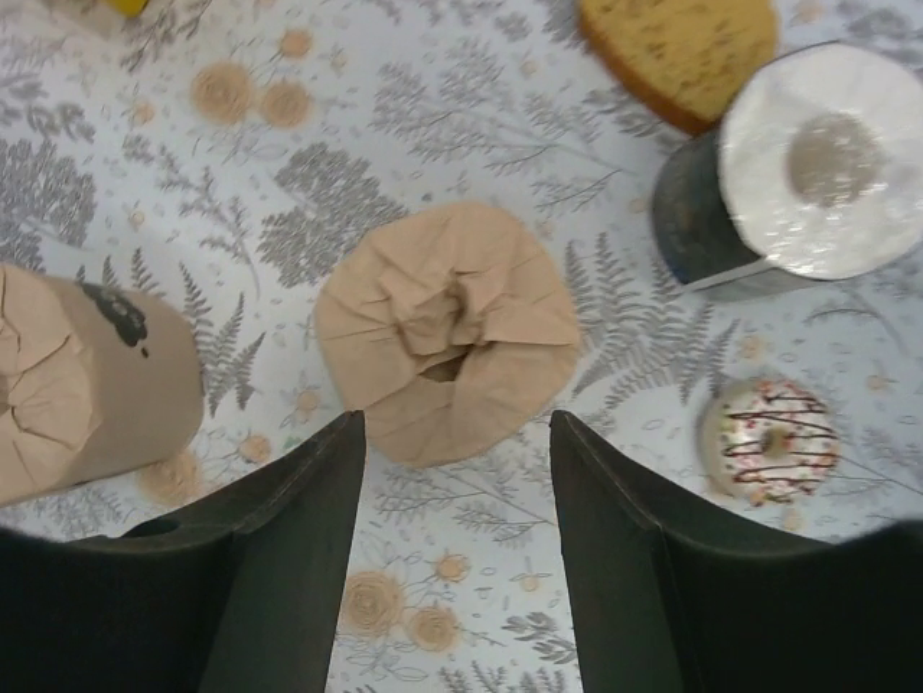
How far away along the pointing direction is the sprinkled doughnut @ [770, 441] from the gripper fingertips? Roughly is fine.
81 millimetres

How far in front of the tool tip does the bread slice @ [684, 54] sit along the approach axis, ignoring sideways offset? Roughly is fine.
252 millimetres

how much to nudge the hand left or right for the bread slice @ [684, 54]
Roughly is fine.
126 millimetres to the right

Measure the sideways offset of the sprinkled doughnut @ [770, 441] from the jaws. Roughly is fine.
170 millimetres to the right

